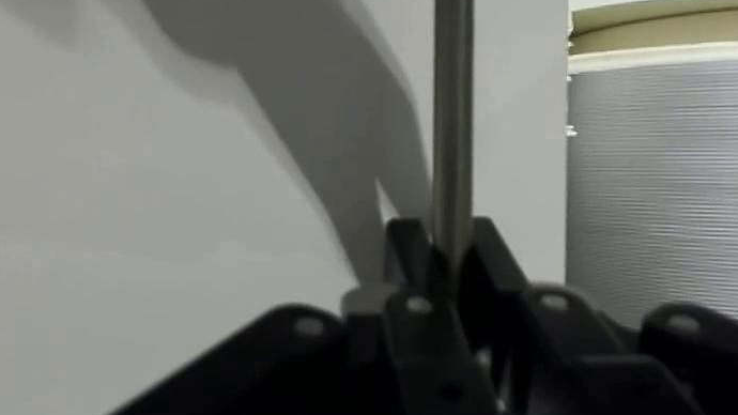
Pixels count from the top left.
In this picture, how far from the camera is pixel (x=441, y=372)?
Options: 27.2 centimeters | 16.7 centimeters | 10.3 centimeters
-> 10.3 centimeters
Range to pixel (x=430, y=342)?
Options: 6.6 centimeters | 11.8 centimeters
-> 11.8 centimeters
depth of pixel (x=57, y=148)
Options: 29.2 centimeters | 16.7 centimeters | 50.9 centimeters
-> 16.7 centimeters
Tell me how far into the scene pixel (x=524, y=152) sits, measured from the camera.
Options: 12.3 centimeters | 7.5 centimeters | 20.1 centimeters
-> 20.1 centimeters
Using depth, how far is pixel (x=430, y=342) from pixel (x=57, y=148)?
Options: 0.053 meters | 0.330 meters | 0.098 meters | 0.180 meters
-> 0.098 meters
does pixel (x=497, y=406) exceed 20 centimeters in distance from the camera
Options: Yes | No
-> No
